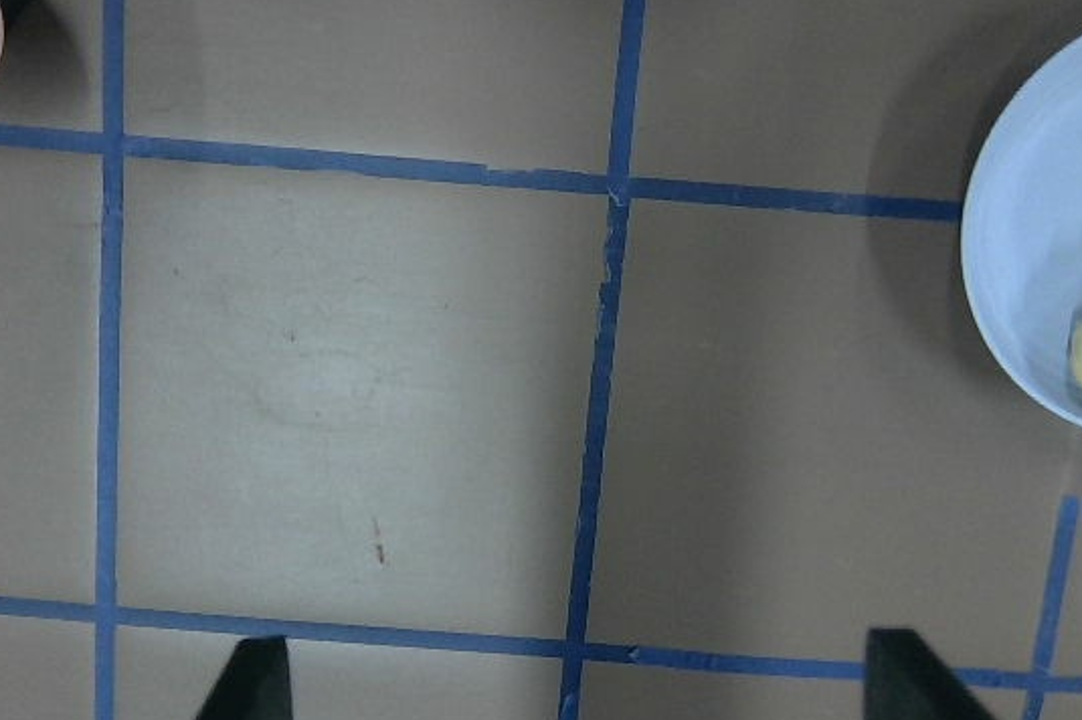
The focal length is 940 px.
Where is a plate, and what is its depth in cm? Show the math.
Pixel: (1052, 199)
Endpoints: (1050, 59), (1050, 409)
Size in pixels = 409 - 59 = 350 px
True size: about 15.8 cm
Depth = focal length * true size / size in pixels = 940 * 15.8 / 350 = 42.4 cm
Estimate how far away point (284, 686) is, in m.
0.143
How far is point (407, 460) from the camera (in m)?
0.468
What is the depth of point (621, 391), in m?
0.462
